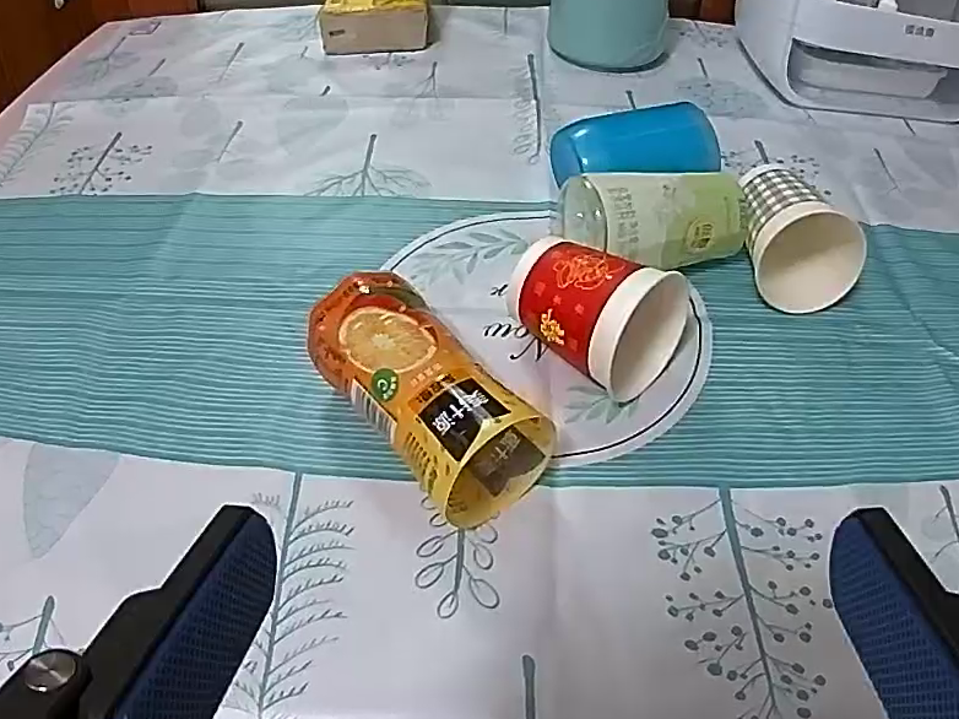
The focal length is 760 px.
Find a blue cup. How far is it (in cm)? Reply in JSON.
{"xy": [634, 140], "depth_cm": 48.3}
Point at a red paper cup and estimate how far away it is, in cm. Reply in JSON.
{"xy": [605, 317], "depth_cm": 35.9}
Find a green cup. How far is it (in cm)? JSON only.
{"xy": [654, 216], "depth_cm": 42.4}
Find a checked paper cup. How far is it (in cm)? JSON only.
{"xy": [800, 237], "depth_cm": 43.5}
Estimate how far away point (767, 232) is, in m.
0.426
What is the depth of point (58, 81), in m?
0.642
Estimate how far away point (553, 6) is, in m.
0.664
